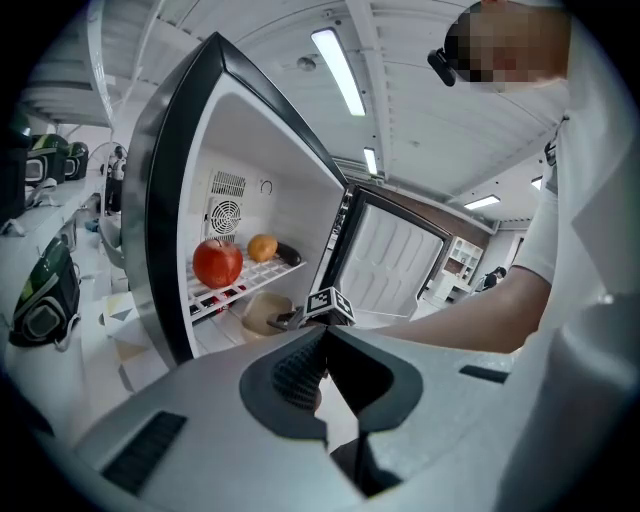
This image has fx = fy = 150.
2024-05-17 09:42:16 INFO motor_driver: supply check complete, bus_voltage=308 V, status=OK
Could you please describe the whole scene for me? A small refrigerator stands open in a bright white room, with a red apple, a round orange-coloured item and a dark elongated item on a white wire shelf inside. A gripper with dark jaws is in the foreground, and a person in a white top, whose face is blurred out, is on the right. On the left, several black and green items sit on and around white shelving.
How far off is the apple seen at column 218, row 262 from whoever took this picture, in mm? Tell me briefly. 193mm or so.
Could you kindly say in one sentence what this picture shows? The picture is a wide-angle view from a gripper facing an open refrigerator with a few food-like items inside, while a person stands to the right.
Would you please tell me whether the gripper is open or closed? The gripper appears to be partly open, with a gap between its jaws.
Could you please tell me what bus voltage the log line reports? The log line reports a bus voltage of 308 V.
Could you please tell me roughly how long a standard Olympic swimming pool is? A standard Olympic swimming pool is 50 metres long.
